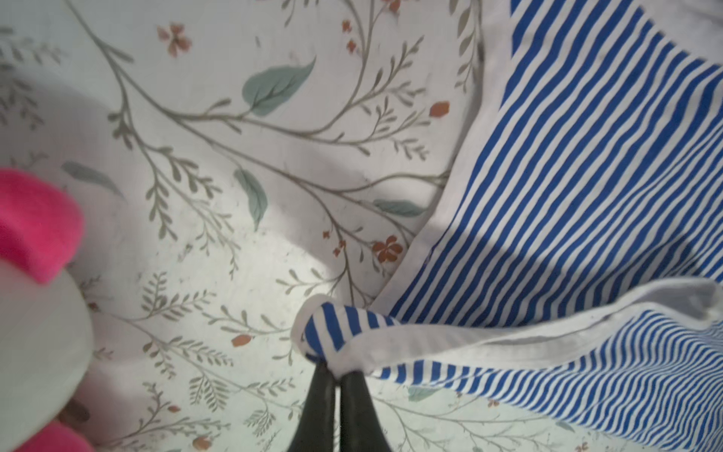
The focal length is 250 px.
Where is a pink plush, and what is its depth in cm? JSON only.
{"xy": [41, 217], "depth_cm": 8.1}
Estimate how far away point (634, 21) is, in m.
0.116
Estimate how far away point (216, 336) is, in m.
0.139
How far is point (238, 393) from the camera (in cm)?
15.4
